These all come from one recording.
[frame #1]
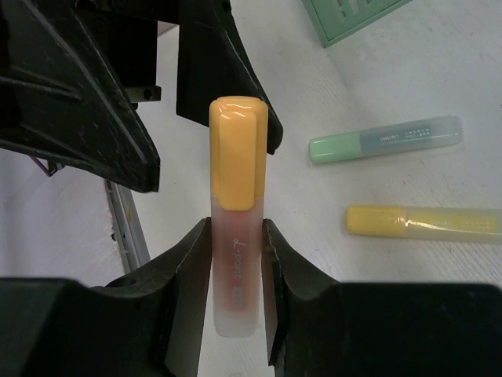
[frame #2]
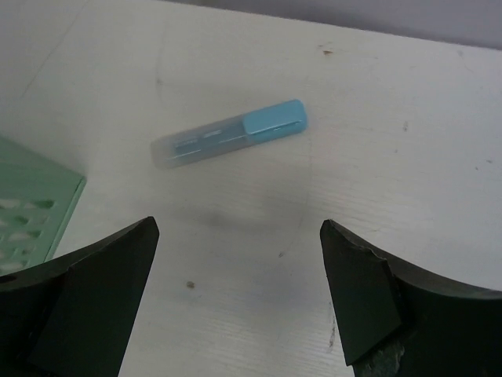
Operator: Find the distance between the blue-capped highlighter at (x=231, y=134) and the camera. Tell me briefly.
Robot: Estimated at 22.8 centimeters.
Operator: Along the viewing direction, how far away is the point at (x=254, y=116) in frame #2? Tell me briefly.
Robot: 22.5 centimeters.
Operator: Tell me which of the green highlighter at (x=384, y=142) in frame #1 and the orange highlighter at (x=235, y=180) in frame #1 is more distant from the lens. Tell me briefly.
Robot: The green highlighter, by depth.
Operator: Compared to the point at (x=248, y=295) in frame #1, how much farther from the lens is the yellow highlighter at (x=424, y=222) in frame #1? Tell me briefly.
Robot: Looks like 8.0 centimeters.
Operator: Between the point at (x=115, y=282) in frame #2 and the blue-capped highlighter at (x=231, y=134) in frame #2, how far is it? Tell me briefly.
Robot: Looks like 14.7 centimeters.
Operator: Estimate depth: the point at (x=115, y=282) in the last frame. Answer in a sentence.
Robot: The camera is 10.6 centimeters from the point at (x=115, y=282) in the last frame.
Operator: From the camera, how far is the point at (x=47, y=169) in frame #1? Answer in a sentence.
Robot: The camera is 52.7 centimeters from the point at (x=47, y=169) in frame #1.
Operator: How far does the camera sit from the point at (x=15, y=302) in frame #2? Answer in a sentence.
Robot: It's roughly 6.1 centimeters from the lens.
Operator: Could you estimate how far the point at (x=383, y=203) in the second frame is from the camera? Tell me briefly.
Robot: Close to 22.5 centimeters.
